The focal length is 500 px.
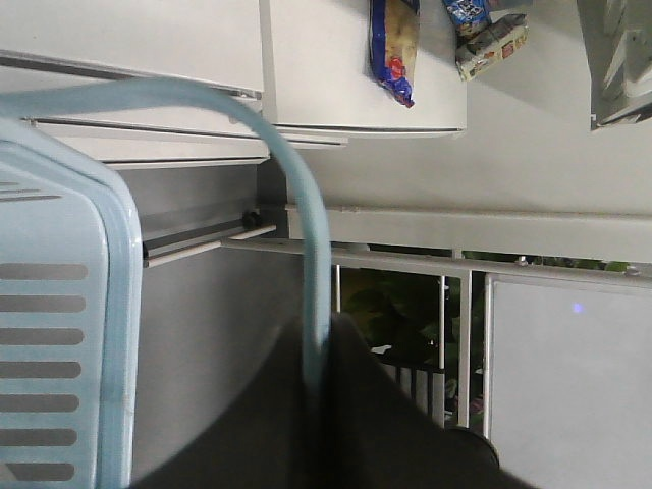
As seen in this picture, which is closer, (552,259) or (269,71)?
(269,71)

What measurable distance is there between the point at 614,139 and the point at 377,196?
0.598 meters

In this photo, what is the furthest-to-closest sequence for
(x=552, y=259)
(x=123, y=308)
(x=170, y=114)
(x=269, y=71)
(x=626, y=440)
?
(x=552, y=259), (x=626, y=440), (x=170, y=114), (x=269, y=71), (x=123, y=308)

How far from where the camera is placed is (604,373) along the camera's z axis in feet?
3.254

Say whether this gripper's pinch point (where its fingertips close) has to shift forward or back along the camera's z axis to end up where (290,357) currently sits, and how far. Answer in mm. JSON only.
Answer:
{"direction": "back", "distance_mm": 27}

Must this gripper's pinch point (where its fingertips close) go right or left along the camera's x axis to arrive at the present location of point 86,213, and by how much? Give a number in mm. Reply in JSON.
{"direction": "left", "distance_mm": 115}

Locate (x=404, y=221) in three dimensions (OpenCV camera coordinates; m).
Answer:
(0.258, -0.004, 1.414)

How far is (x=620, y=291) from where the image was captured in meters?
0.960

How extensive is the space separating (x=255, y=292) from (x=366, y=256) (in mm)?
605

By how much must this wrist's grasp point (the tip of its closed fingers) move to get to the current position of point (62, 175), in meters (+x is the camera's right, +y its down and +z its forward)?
(-0.114, -0.052, 0.107)

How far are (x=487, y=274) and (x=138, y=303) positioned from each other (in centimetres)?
93.2

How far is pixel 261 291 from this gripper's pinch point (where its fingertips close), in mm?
1608

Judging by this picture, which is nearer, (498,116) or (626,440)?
(626,440)

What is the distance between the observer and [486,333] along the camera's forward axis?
3.559 ft

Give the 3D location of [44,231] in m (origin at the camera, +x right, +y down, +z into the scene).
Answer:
(-0.138, 0.004, 0.259)

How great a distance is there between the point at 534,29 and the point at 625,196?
0.451m

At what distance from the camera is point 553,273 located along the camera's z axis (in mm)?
1016

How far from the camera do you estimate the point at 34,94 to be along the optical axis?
0.263 m

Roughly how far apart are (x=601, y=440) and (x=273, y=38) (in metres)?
1.017

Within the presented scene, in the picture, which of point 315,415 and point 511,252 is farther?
point 511,252

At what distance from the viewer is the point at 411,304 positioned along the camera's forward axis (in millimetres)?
1703

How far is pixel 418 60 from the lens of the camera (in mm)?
826

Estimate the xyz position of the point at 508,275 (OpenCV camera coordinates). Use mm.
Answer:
(412, 111, 1061)

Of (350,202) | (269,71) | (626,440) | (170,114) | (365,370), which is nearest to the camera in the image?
(365,370)

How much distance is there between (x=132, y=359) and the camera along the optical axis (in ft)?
0.914

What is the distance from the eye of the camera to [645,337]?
955 mm

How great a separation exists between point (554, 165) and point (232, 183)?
89.0 centimetres
